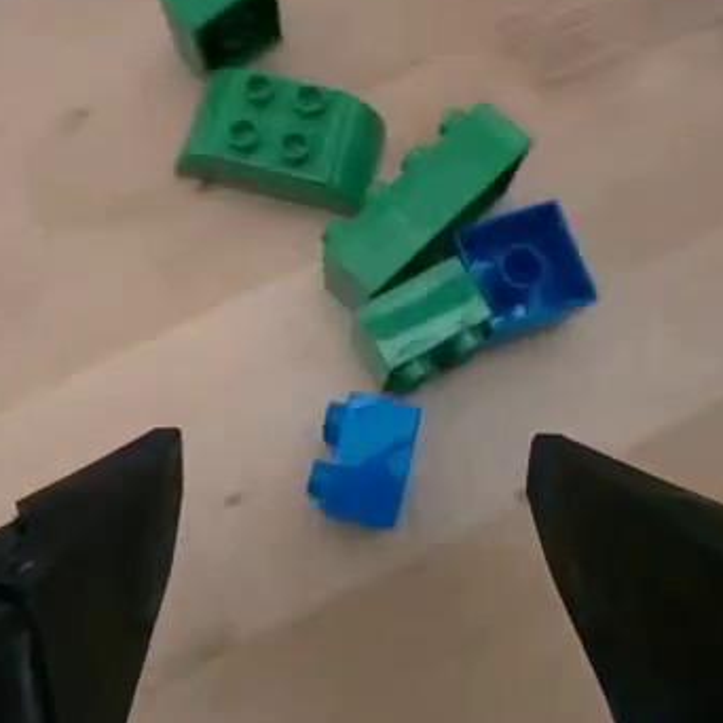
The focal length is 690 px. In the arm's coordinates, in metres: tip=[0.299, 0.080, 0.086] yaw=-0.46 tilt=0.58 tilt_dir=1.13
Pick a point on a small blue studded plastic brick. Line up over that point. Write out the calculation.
Small blue studded plastic brick: at (366, 459)
Spot straight below the gripper: (343, 491)
Error right in the image ≈ 0.006 m
Error up in the image ≈ 0.008 m
Image right, in the arm's axes = (cos(yaw), sin(yaw)) = (cos(-0.46), sin(-0.46)) = (0.896, -0.444)
Image up, in the arm's axes = (-sin(yaw), cos(yaw)) = (0.444, 0.896)
Move = error right × image right + error up × image up = 0.006 × (0.896, -0.444) + 0.008 × (0.444, 0.896) = (0.009, 0.005) m
Target = tip + move = (0.299, 0.080) + (0.009, 0.005) = (0.308, 0.085) m
Length of the move = √(0.009² + 0.005²) = 0.010 m
Lined up already (within 0.02 m)? 0.010 < 0.02, so yes
